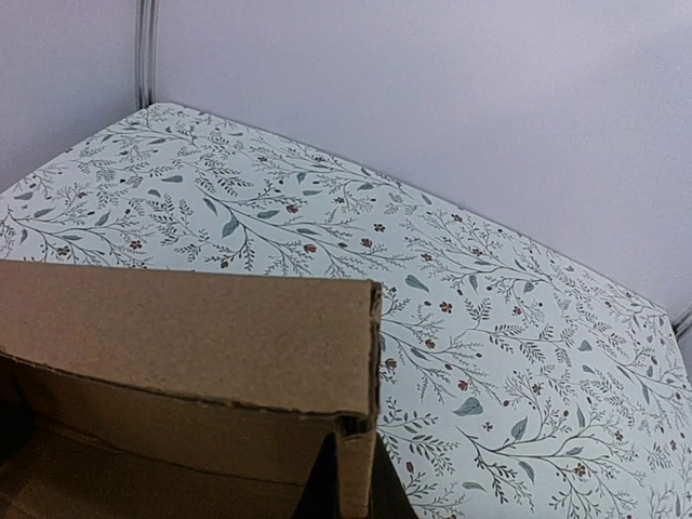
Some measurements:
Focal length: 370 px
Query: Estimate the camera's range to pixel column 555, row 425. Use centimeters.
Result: 32.3 centimeters
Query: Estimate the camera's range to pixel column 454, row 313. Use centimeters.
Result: 41.0 centimeters
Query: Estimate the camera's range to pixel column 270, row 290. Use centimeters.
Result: 9.1 centimeters
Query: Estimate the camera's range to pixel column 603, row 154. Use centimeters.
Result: 44.9 centimeters
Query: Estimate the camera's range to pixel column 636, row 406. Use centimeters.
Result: 35.9 centimeters
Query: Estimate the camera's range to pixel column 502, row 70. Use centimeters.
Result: 44.0 centimeters
